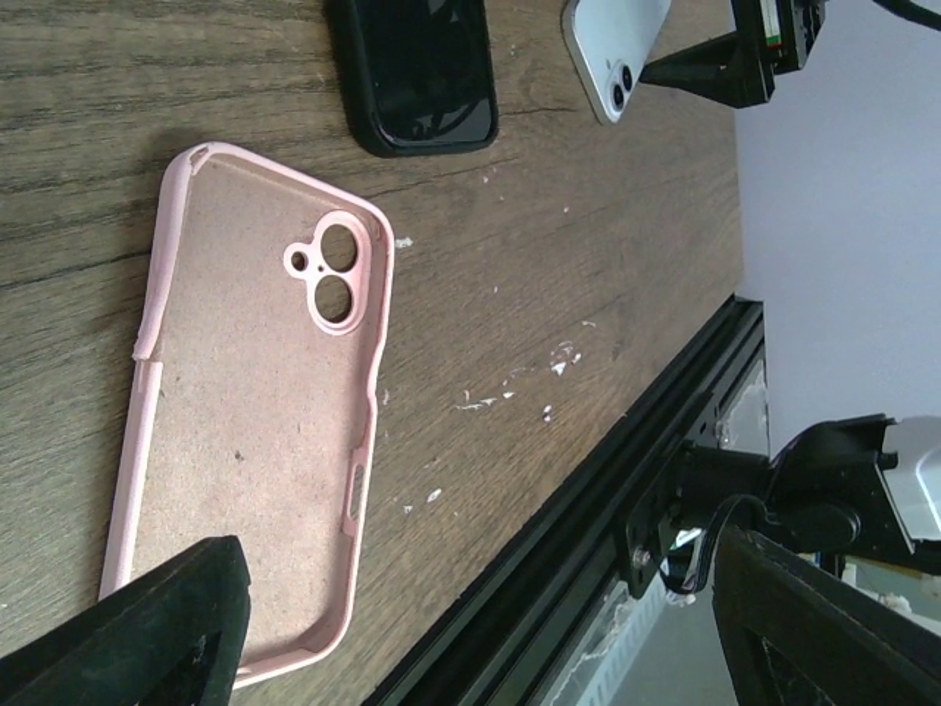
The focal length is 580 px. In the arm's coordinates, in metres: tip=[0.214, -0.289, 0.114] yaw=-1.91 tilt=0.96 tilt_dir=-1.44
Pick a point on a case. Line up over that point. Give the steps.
Case: at (250, 440)
Where the gripper would land: (189, 475)
Gap right in the image ≈ 0.019 m
Gap up in the image ≈ 0.007 m
Image right, in the arm's axes = (cos(yaw), sin(yaw)) = (cos(-1.91), sin(-1.91)) = (-0.333, -0.943)
Image up, in the arm's axes = (-sin(yaw), cos(yaw)) = (0.943, -0.333)
Move = gap right × image right + gap up × image up = 0.019 × (-0.333, -0.943) + 0.007 × (0.943, -0.333) = (0.000, -0.020) m
Target = tip + move = (0.214, -0.289) + (0.000, -0.020) = (0.214, -0.309) m
Length of the move = √(0.000² + (-0.020)²) = 0.02000 m
Lined up before the move (within 0.02 m)? 0.02000 ≥ 0.02, so no
